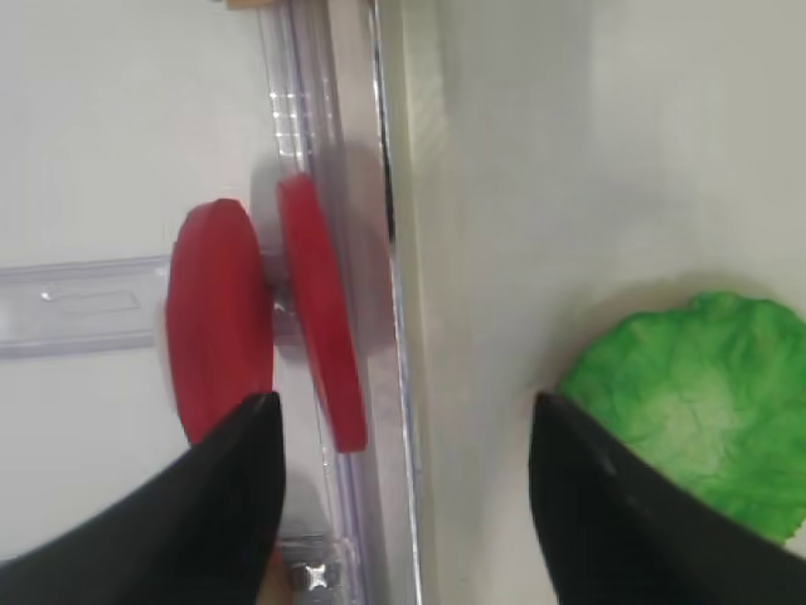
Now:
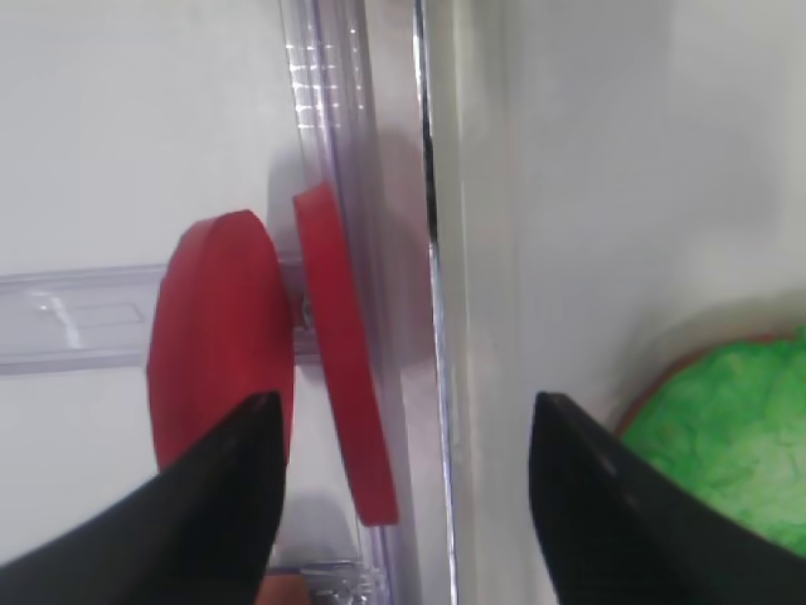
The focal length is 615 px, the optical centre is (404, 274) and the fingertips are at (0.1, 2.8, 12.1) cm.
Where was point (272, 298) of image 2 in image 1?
[256, 283]
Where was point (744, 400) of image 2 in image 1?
[651, 363]
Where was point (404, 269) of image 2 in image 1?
[368, 261]
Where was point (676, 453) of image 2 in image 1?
[600, 411]
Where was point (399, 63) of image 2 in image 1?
[361, 85]
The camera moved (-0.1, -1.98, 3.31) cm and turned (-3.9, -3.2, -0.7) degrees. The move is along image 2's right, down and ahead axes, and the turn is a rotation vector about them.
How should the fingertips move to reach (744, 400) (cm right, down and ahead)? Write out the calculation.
In image 1: (651, 363)
Lens distortion: small
Without the rotation = (651, 363) rotated by (3.9, 3.2, 0.7) degrees = (689, 326)
Parallax in y = 326 − 400 = -74 px
Pixels from centre = 326 − 274 = 52 px
Depth = (focal length × move down − pixels from centre × move ahead) / parallax = (615 × (-1.98) − 52 × 3.31) / (-74) = (-1217.7 − 172.12) / (-74) = -1389.82 / (-74) = 18.8 cm
Right of the camera = (x − centre x) × depth / focal length = (744 − 404) × 18.8 / 615 = 10.4 cm
Down from the camera = (y − centre y) × depth / focal length = (400 − 274) × 18.8 / 615 = 3.9 cm
From the fingertips = (right, down, depth) − fingertips = (10.4, 3.9, 18.8) − (0.1, 2.8, 12.1) = (10.3, 1.1, 6.7) cm
If I closed now, would that point be between the fingertips? no
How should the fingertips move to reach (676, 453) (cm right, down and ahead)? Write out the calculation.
In image 1: (600, 411)
Lens distortion: small
Without the rotation = (600, 411) rotated by (3.9, 3.2, 0.7) degrees = (634, 372)
Parallax in y = 372 − 453 = -81 px
Pixels from centre = 372 − 274 = 98 px
Depth = (focal length × move down − pixels from centre × move ahead) / parallax = (615 × (-1.98) − 98 × 3.31) / (-81) = (-1217.7 − 324.38) / (-81) = -1542.08 / (-81) = 19.0 cm
Right of the camera = (x − centre x) × depth / focal length = (676 − 404) × 19.0 / 615 = 8.4 cm
Down from the camera = (y − centre y) × depth / focal length = (453 − 274) × 19.0 / 615 = 5.5 cm
From the fingertips = (right, down, depth) − fingertips = (8.4, 5.5, 19.0) − (0.1, 2.8, 12.1) = (8.3, 2.7, 6.9) cm
If I closed now, would that point be between the fingertips? no
